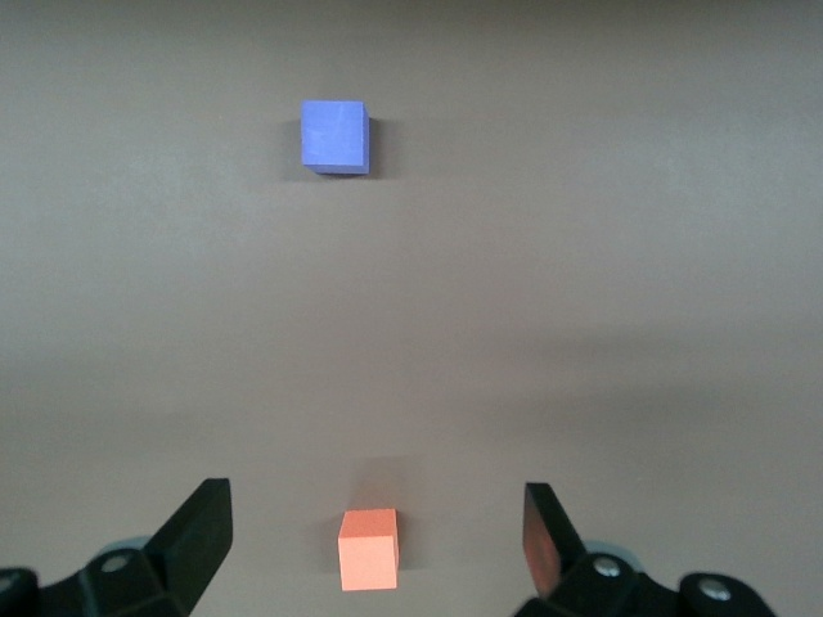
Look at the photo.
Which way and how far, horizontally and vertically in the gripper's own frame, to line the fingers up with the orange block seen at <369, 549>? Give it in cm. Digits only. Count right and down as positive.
[-3.5, 24.3]
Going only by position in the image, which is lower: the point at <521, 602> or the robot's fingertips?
the point at <521, 602>
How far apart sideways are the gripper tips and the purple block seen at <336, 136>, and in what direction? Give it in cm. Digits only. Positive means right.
-6.1
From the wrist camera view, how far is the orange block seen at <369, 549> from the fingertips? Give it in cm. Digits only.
42.9
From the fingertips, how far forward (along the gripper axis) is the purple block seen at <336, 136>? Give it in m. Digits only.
0.336
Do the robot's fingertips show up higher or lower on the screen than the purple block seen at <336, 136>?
lower
